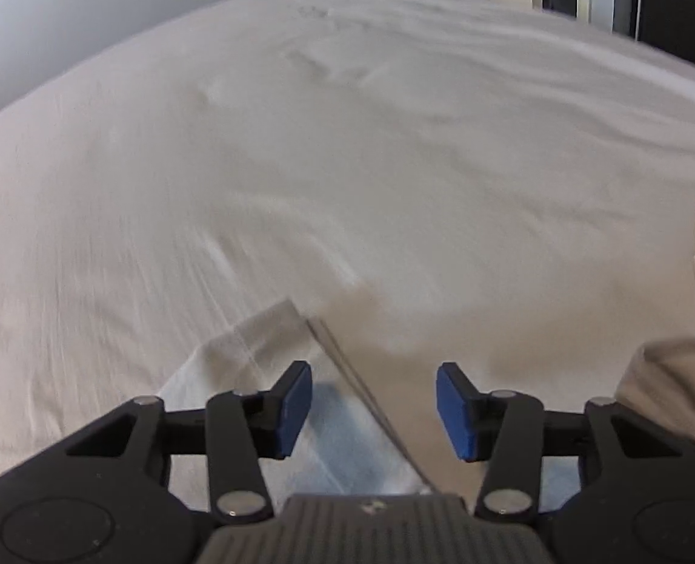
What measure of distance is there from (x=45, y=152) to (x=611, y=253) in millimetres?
569

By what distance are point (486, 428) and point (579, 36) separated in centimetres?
48.4

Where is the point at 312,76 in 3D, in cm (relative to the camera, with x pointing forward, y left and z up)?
(40.0, 3.5, 19.5)

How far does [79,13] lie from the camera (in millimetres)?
1152

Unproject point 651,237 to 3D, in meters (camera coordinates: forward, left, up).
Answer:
(0.201, -0.161, 0.023)

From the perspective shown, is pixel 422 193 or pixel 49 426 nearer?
pixel 49 426

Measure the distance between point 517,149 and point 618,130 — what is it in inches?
3.42

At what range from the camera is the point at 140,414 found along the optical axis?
83mm

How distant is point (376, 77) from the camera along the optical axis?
375mm

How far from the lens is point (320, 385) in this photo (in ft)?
0.604

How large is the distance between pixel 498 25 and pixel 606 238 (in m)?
0.361

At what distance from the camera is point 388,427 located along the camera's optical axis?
0.167m

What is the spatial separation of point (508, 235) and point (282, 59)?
0.359m

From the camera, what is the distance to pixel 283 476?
16.0 centimetres

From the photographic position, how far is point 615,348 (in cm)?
16.6

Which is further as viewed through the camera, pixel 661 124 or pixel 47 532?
pixel 661 124

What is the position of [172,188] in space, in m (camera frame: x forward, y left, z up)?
(0.309, 0.128, 0.067)

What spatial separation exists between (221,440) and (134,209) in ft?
0.898

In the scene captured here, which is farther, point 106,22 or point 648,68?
point 106,22

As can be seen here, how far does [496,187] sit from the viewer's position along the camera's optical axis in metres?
0.247

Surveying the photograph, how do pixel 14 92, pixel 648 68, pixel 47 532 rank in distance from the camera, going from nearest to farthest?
1. pixel 47 532
2. pixel 648 68
3. pixel 14 92

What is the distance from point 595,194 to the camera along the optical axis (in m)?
0.230

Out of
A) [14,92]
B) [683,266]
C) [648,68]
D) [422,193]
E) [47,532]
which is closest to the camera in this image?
[47,532]
